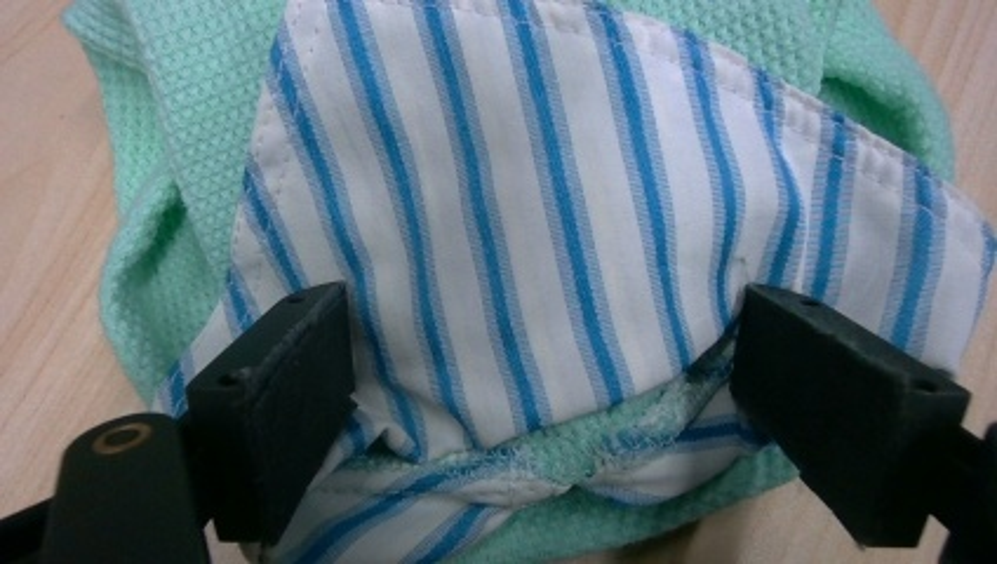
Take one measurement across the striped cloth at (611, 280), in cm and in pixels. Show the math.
True size ≈ 13.3 cm
Endpoints: (229, 280), (986, 280)
Apparent size = 986 - 229 = 757 px
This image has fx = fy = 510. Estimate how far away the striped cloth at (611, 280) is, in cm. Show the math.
Depth = focal length * true size / apparent size = 510 * 13.3 / 757 = 9.0 cm
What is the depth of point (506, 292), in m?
0.087
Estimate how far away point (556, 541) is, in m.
0.092
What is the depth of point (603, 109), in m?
0.083
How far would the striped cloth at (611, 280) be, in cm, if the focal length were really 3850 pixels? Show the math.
Depth = focal length * true size / apparent size = 3850 * 13.3 / 757 = 67.6 cm
